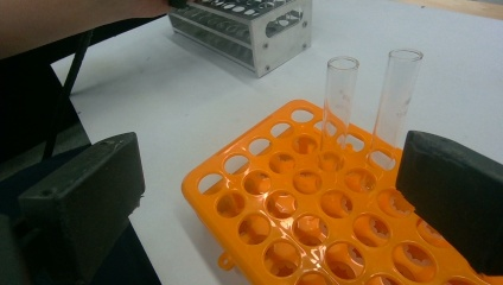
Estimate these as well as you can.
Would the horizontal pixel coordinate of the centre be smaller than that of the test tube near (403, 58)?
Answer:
Yes
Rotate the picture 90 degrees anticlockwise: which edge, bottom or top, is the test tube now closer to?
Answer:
Top
